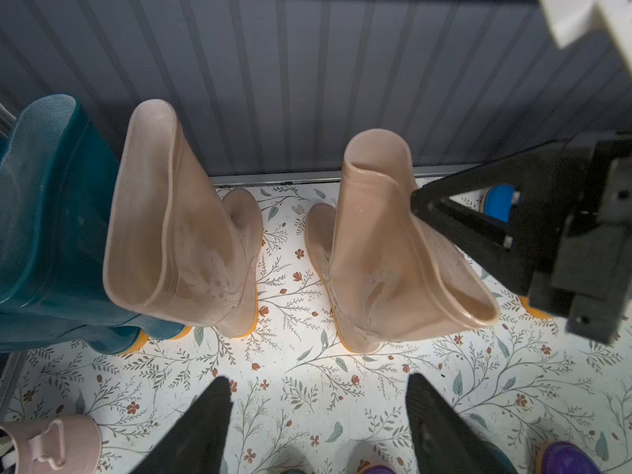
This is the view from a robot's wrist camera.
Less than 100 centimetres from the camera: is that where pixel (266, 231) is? Yes.
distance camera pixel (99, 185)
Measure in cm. About 23.0 centimetres.
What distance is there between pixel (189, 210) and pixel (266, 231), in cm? About 25.7 centimetres.
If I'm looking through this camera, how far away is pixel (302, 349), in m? About 0.395 metres.
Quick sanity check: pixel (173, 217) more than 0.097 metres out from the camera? Yes.
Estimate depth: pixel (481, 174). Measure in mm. About 138 millimetres.
